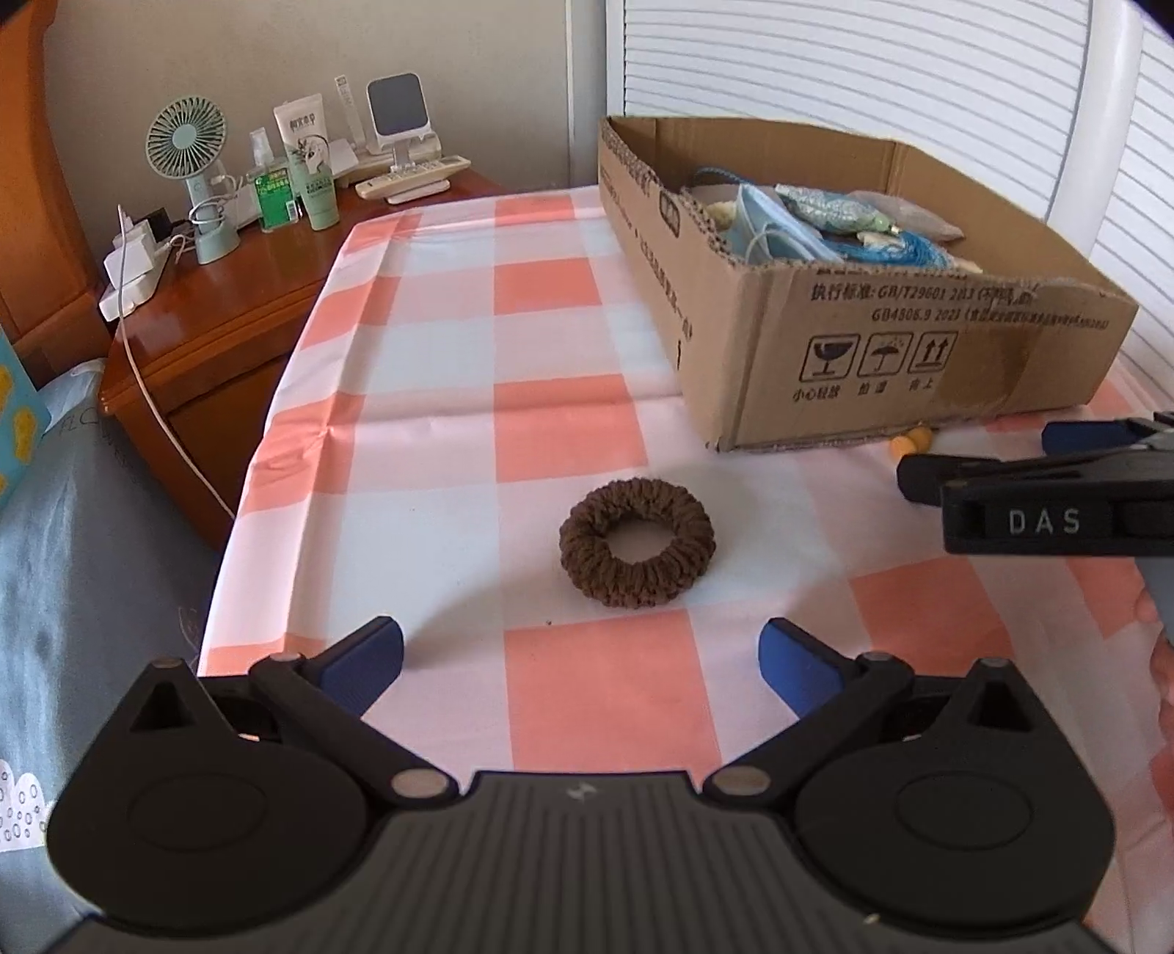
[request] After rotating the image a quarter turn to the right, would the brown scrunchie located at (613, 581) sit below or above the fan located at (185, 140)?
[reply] below
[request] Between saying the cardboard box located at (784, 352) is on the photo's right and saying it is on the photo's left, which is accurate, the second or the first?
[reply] the first
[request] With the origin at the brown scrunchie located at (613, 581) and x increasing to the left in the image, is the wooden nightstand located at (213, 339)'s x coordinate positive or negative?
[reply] positive
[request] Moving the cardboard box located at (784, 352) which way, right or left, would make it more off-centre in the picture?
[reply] right
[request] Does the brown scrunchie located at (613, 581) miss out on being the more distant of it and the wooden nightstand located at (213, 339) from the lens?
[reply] yes
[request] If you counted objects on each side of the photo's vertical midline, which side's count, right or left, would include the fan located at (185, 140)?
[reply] left
